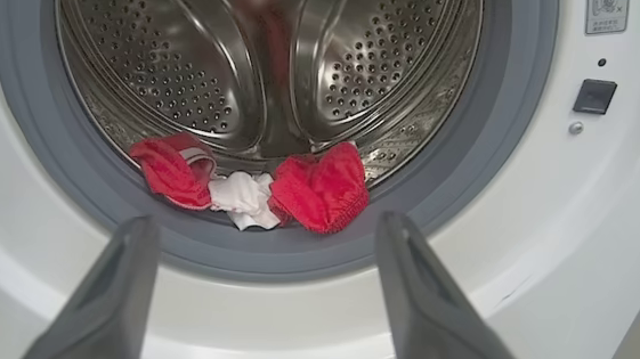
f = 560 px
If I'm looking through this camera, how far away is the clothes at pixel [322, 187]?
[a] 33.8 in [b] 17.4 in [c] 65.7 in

[b]

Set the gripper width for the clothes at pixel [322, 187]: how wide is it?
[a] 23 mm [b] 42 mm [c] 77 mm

[c]

